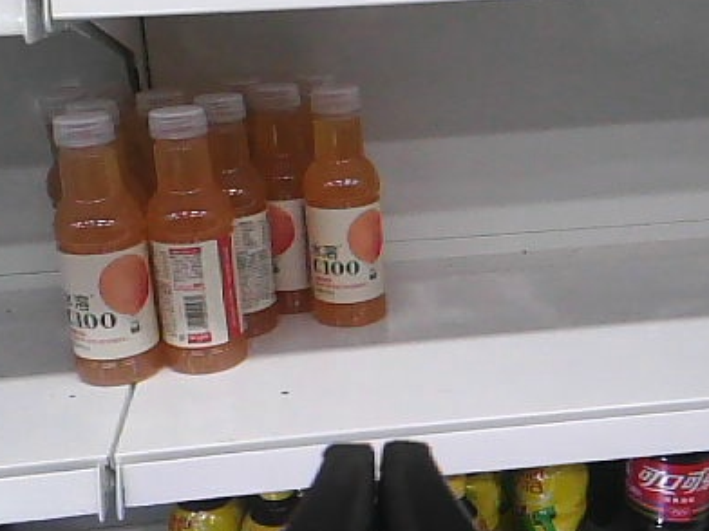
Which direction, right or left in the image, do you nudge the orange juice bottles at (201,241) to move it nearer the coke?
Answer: right
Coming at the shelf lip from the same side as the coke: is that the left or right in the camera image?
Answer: right
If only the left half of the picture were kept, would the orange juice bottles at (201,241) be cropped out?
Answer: no
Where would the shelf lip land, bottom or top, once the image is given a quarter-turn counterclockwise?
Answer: top
